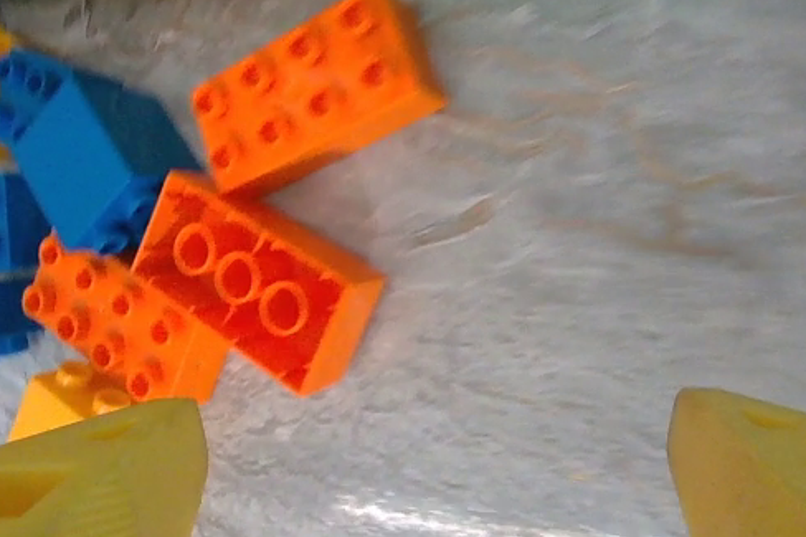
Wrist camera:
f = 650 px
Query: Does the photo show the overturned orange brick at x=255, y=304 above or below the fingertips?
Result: above
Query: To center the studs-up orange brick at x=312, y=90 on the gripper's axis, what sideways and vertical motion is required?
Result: left 0.030 metres; up 0.023 metres
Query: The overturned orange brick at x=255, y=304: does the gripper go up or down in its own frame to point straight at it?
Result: down
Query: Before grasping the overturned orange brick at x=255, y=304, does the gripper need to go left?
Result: yep
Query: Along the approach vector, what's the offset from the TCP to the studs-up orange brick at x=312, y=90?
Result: 0.087 metres
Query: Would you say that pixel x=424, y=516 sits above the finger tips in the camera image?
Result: nope
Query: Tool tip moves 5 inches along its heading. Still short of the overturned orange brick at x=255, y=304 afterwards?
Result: nope
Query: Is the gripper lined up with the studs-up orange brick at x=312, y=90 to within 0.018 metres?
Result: nope
